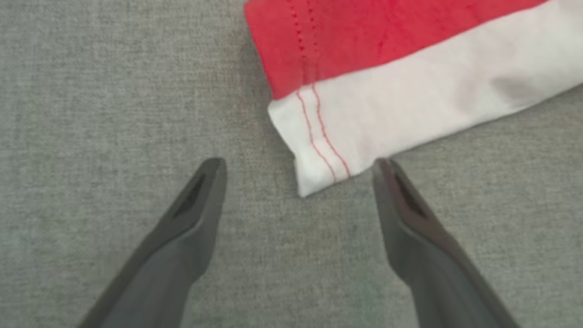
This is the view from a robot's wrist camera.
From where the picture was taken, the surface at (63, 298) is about 4 inches away.
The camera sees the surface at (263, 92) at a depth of 5 inches.
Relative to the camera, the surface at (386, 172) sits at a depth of 4 inches.
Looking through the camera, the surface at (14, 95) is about 4 inches away.
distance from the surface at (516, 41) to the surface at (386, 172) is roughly 3 inches
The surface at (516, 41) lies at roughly 5 inches from the camera.
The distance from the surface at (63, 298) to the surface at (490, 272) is 5 inches.
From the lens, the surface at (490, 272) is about 5 inches away.
